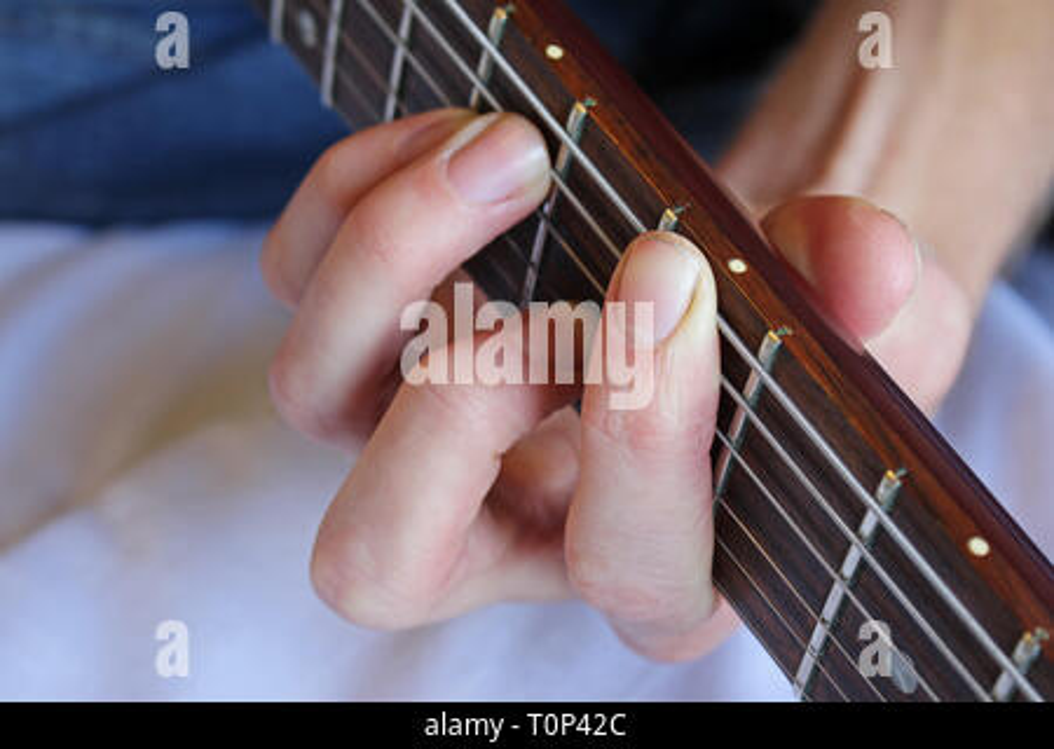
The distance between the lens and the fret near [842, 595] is 13.8 inches.
